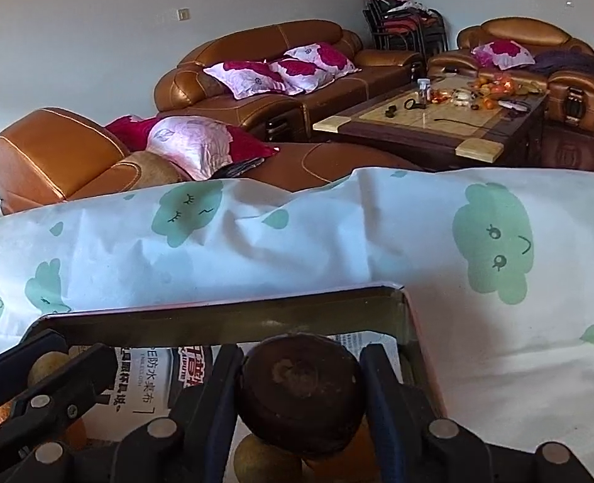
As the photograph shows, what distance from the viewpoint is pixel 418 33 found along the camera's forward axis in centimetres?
327.1

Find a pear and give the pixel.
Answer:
(265, 463)

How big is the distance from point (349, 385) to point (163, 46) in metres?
2.846

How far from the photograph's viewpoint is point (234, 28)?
2.754 meters

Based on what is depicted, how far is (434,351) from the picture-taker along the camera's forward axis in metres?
0.174

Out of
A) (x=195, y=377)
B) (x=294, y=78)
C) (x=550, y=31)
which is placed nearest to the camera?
(x=195, y=377)

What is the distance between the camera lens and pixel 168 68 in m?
2.458

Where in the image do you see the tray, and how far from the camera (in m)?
[382,300], 0.170 m

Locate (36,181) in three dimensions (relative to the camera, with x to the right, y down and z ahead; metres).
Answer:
(-0.836, -0.200, 1.024)

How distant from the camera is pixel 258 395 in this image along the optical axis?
0.323 ft

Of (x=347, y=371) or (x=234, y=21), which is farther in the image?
(x=234, y=21)

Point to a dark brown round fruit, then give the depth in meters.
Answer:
(300,394), 0.099 meters

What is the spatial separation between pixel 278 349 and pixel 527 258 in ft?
0.458

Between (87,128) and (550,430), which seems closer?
(550,430)

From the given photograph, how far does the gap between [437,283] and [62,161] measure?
1.180m

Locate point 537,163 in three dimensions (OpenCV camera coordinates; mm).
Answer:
(1417, -472, 1936)

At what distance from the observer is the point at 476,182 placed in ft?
0.633

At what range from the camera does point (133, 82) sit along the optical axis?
90.64 inches

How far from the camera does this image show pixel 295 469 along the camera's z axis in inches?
4.96

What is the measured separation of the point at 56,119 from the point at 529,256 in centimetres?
140.4
